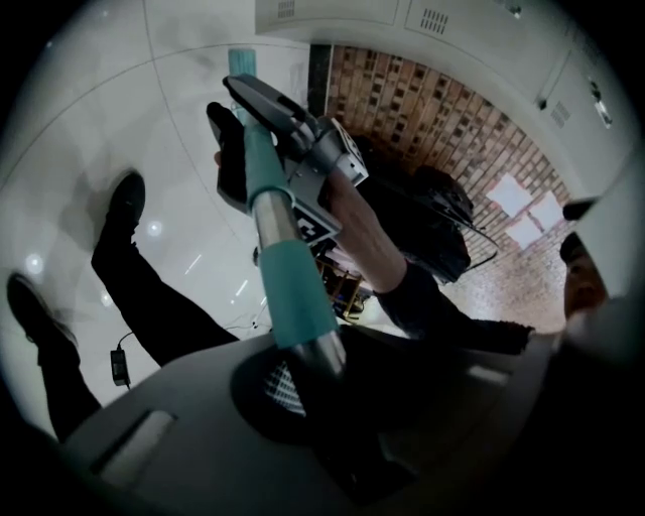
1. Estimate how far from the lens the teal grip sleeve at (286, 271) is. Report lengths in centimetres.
8.9 centimetres
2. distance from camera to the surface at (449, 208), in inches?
20.3 inches
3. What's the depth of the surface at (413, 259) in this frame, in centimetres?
68.3 centimetres
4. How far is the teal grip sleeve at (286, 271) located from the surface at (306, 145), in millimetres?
127 millimetres
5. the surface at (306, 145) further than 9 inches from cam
no
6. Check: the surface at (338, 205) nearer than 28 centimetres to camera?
yes
